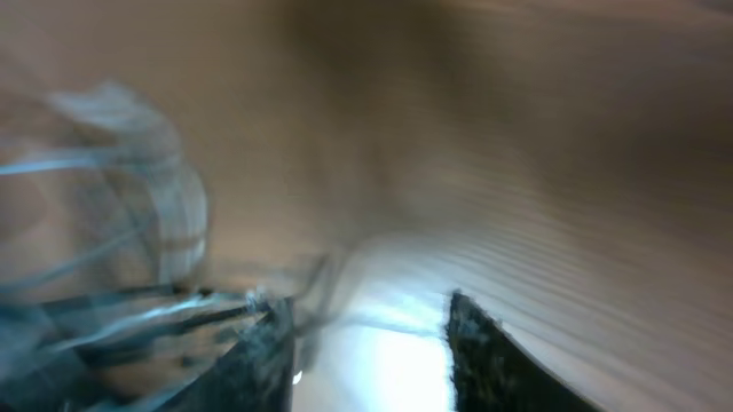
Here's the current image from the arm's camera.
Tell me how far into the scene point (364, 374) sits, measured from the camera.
23.0 centimeters
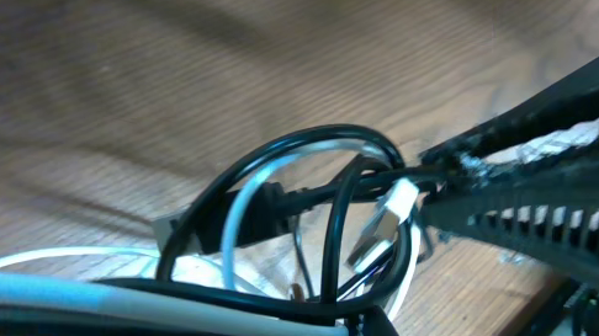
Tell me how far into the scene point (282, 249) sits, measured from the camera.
25.5 centimeters
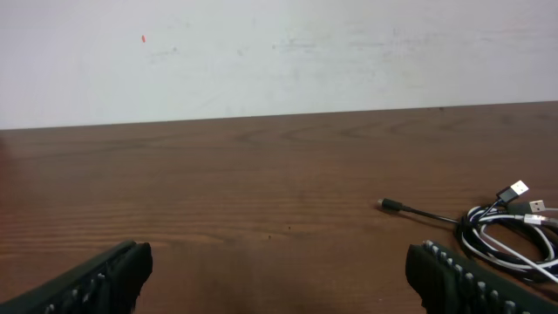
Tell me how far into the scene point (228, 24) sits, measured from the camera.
52.4 centimeters
